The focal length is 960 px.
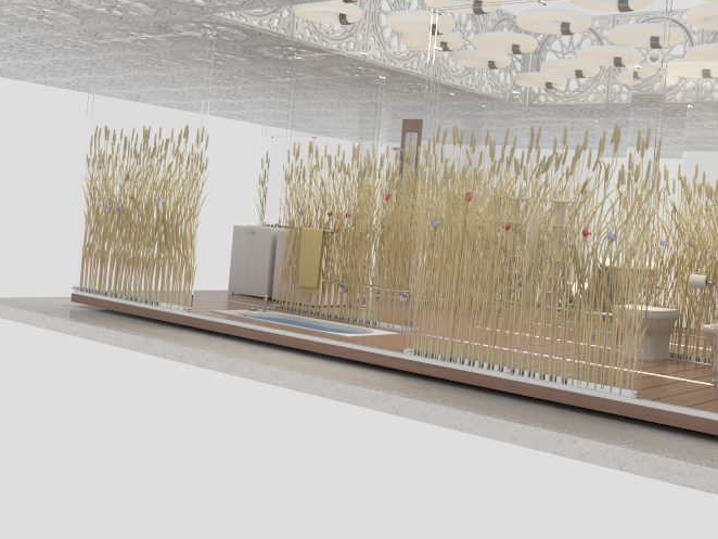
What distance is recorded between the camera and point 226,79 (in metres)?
13.4

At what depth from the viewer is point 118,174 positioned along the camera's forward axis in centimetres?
950

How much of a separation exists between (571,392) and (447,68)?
2.48 metres

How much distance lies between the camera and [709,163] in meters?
8.34

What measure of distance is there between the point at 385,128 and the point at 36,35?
460 cm

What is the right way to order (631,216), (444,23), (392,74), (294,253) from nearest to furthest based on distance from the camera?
(631,216) < (444,23) < (392,74) < (294,253)

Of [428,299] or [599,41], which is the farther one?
[428,299]

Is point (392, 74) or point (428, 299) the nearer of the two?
point (428, 299)

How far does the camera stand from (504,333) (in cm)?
672

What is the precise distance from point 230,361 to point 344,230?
7.45ft

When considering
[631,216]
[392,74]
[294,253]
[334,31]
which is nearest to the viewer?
[631,216]

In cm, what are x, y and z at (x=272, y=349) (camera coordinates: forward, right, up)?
(810, -72, -67)

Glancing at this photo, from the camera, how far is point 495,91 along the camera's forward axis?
22.3ft

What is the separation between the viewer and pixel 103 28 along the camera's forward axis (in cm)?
1009

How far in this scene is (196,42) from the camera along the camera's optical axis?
28.9 feet

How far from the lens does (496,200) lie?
6.78 m

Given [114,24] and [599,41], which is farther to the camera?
[114,24]

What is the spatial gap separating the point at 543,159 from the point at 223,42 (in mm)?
5025

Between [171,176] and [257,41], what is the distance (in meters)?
2.06

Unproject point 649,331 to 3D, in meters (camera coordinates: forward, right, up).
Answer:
(8.22, 2.44, -0.52)

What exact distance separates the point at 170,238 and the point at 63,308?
1.59 m

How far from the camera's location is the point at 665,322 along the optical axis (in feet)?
27.4

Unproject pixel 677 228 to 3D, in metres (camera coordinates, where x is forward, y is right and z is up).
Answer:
(8.52, 2.79, 0.37)
